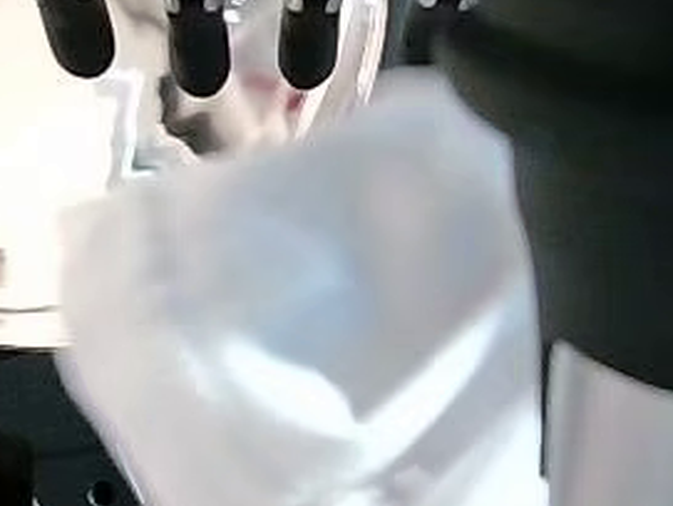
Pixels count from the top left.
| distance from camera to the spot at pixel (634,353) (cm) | 7.0 |
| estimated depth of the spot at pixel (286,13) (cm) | 16.8 |
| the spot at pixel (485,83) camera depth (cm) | 6.5 |
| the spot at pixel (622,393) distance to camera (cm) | 7.1 |
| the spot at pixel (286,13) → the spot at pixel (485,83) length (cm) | 11.2 |
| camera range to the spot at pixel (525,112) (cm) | 6.4 |
